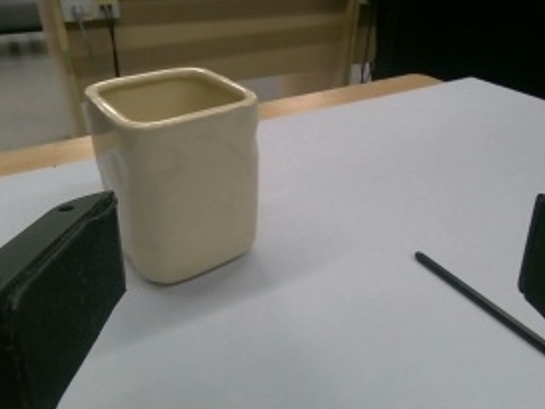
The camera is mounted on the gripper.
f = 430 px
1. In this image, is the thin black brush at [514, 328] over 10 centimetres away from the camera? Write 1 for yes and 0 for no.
1
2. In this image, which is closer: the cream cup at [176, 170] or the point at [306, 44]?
The cream cup at [176, 170] is closer to the camera.
